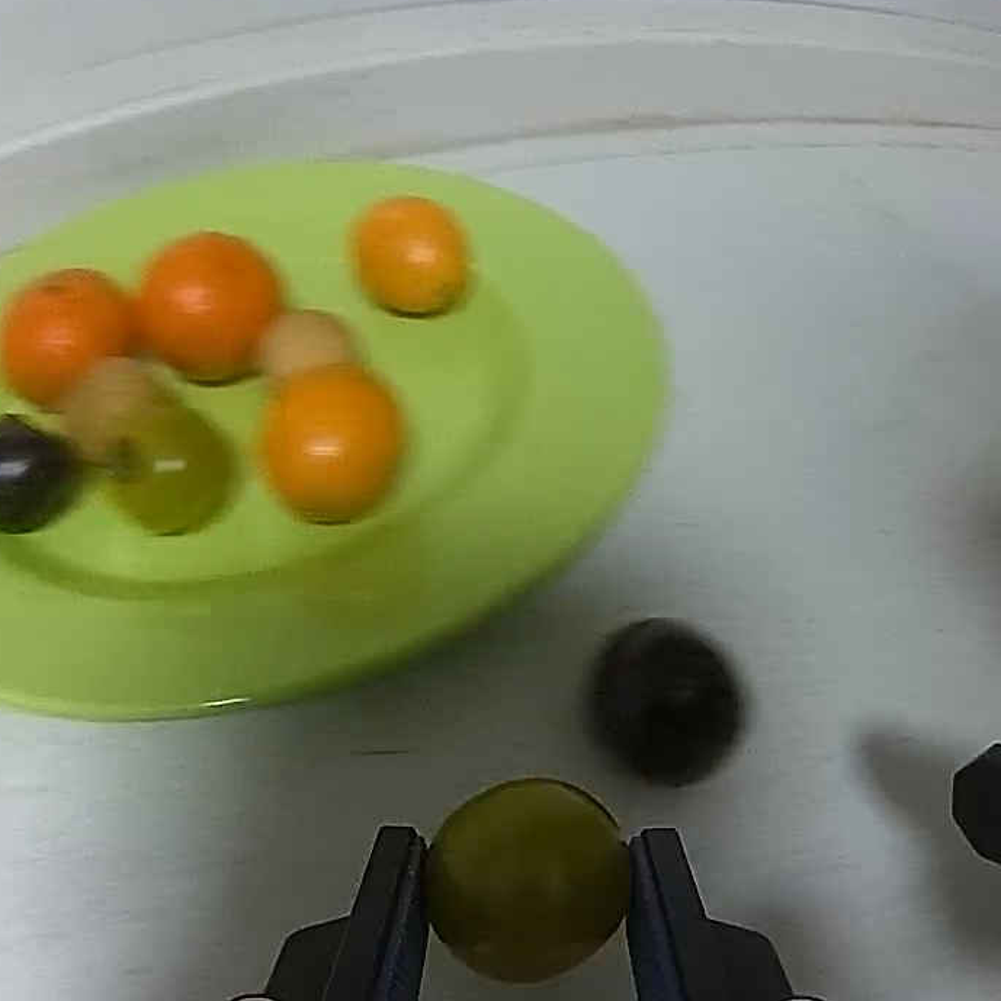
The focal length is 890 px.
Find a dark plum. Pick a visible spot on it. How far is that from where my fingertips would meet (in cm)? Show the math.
Where the fingertips would meet: pixel (524, 859), depth ≈ 13.1 cm
Dark plum: pixel (664, 700), depth ≈ 14.8 cm
Forward = object depth - fingertip depth = 14.8 - 13.1 = 1.7 cm
Right of the fingertips ≈ 2.3 cm
Down from the fingertips ≈ -2.2 cm
Total distance = √(forward² + right² + down²) = √(1.7² + 2.3² + (-2.2)²) = 3.6 cm
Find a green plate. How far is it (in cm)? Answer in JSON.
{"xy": [538, 573], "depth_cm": 16.4}
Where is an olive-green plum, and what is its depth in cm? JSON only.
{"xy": [526, 878], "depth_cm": 10.5}
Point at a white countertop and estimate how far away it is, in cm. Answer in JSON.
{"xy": [901, 456], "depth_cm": 22.0}
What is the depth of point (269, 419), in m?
0.174
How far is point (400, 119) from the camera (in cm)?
30.4
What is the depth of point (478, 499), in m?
0.184
